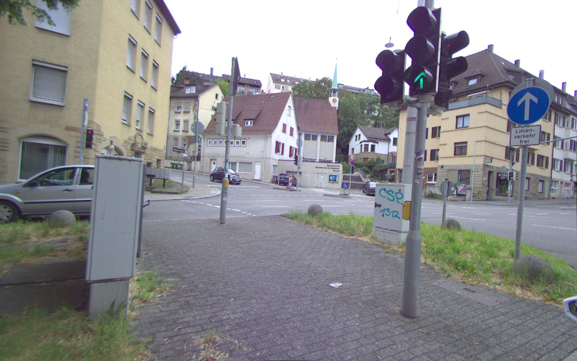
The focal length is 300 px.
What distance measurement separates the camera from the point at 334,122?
5802cm

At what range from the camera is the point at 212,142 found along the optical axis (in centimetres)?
4343

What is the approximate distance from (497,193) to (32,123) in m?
40.8

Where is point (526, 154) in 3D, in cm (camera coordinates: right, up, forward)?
(2965, 341, 3714)

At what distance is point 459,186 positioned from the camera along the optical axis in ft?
102

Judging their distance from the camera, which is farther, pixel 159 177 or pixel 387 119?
pixel 159 177

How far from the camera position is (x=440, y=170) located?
3566 cm

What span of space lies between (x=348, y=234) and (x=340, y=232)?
241mm

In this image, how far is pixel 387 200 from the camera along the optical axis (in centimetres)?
669

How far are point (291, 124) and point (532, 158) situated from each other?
105ft

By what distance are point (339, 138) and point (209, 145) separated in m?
41.0

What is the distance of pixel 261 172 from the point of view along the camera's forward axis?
39634 millimetres

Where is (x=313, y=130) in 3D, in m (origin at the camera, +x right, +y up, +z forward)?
(4.42, 9.66, 56.72)

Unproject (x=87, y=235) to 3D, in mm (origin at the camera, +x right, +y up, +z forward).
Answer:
(-3853, -959, 5619)

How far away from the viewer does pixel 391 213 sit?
6590 mm

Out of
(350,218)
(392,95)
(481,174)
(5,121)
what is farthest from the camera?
(481,174)

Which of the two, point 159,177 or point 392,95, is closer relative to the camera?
point 392,95

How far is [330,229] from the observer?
304 inches

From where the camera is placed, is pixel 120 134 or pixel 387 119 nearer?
pixel 387 119

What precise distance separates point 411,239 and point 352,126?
224ft

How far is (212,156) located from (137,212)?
4233 cm

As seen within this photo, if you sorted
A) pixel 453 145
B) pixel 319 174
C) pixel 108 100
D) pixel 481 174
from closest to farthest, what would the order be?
pixel 108 100 → pixel 481 174 → pixel 453 145 → pixel 319 174

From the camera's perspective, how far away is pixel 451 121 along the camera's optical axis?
3491cm
